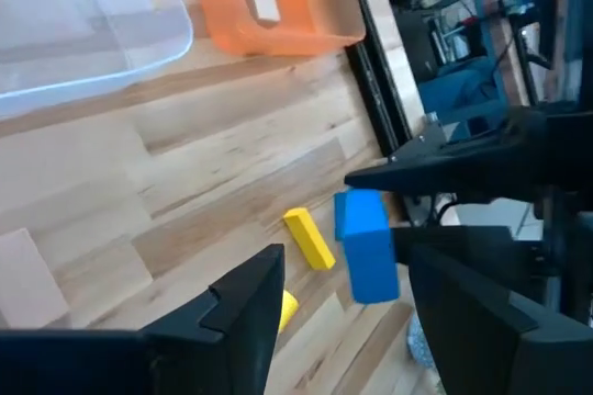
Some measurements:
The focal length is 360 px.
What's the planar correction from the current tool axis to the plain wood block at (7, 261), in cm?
left 20.2 centimetres and down 5.3 centimetres
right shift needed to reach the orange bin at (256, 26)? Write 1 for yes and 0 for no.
0
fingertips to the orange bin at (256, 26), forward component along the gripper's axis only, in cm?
26.6 centimetres
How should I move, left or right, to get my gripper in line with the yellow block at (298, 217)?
left
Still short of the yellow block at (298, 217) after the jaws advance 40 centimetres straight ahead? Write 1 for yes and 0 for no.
0
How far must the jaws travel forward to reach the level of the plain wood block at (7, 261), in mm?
92 millimetres
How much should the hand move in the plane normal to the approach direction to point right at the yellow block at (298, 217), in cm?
left 3.5 centimetres and down 9.0 centimetres
